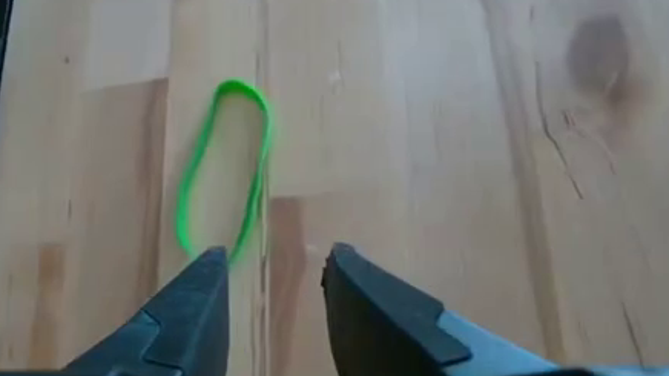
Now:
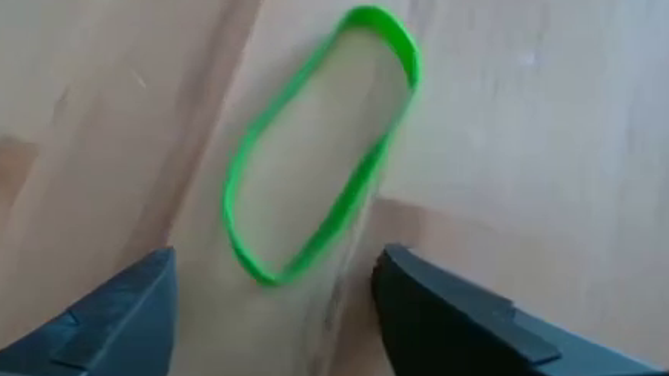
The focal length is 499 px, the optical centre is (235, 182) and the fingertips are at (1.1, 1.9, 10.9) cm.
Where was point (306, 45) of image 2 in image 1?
[199, 116]
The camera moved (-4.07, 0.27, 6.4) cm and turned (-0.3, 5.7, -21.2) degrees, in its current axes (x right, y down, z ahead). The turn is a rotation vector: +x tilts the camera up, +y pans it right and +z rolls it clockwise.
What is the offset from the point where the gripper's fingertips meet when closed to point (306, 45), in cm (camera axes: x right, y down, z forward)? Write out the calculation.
Match in image 1: (199, 116)
Lens distortion: small
Without the rotation = (199, 116) rotated by (0.3, -5.7, 21.2) degrees = (177, 95)
Disparity in x = 177 − 306 = -129 px
Pixels from centre = 177 − 235 = -58 px
Depth = (focal length × move right − pixels from centre × move ahead) ÷ disparity = (499 × (-4.07) − (-58) × 6.4) ÷ (-129) = (-2030.93 − (-371.2)) ÷ (-129) = -1659.73 ÷ (-129) = 12.9 cm
Right of the camera = (x − centre x) × depth ÷ focal length = (306 − 235) × 12.9 ÷ 499 = 1.8 cm
Down from the camera = (y − centre y) × depth ÷ focal length = (45 − 182) × 12.9 ÷ 499 = -3.5 cm
From the fingertips = (right, down, depth) − fingertips = (1.8, -3.5, 12.9) − (1.1, 1.9, 10.9) = (0.7, -5.4, 2.0) cm
Between the fingers? no
